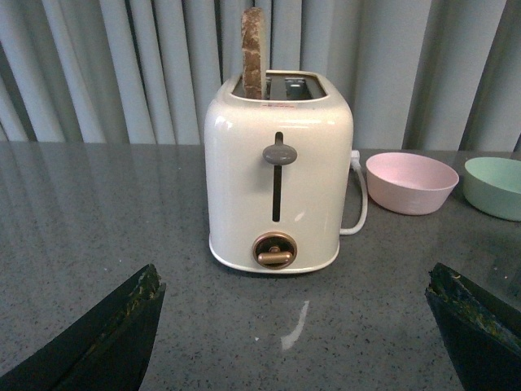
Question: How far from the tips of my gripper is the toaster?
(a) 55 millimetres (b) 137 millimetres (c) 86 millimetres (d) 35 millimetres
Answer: (b) 137 millimetres

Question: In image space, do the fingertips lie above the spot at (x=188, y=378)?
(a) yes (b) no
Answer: (a) yes

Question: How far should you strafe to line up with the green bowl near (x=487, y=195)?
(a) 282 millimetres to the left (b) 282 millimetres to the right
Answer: (b) 282 millimetres to the right

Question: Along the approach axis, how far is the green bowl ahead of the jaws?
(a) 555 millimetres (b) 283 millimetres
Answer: (b) 283 millimetres

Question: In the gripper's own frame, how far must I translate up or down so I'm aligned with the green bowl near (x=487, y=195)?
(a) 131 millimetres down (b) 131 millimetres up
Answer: (a) 131 millimetres down

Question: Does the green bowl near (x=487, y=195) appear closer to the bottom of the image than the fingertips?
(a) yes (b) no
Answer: (b) no

